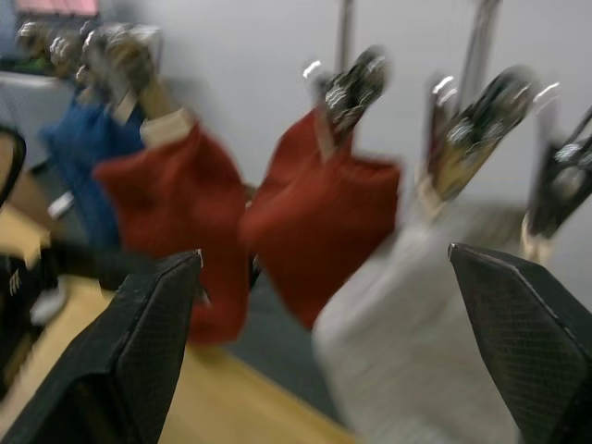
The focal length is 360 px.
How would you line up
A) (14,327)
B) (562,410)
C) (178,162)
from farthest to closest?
(178,162), (14,327), (562,410)

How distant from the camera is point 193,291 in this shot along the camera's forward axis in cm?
9.9

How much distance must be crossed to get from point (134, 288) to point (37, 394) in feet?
0.078

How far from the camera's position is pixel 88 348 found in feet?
0.200

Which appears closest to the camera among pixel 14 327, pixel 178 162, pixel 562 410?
pixel 562 410

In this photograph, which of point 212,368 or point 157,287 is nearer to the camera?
point 157,287

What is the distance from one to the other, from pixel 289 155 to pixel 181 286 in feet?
0.539

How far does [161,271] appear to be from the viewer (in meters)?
0.080

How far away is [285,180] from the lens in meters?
0.239

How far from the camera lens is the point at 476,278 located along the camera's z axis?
0.302 feet

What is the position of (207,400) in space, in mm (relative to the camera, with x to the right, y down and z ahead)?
(-68, 138, 273)

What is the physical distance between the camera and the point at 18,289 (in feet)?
0.569

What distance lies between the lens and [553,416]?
0.211 feet

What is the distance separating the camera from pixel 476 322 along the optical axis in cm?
9.2

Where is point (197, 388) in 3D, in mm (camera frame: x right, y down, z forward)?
(-78, 132, 281)

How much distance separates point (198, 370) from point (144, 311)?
0.252 m

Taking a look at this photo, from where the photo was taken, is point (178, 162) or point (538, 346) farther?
point (178, 162)

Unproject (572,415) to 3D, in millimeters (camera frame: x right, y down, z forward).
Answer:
(48, 34, 62)

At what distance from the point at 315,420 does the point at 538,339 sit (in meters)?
0.231

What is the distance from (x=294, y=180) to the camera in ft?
0.758

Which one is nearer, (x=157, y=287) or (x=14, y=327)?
(x=157, y=287)
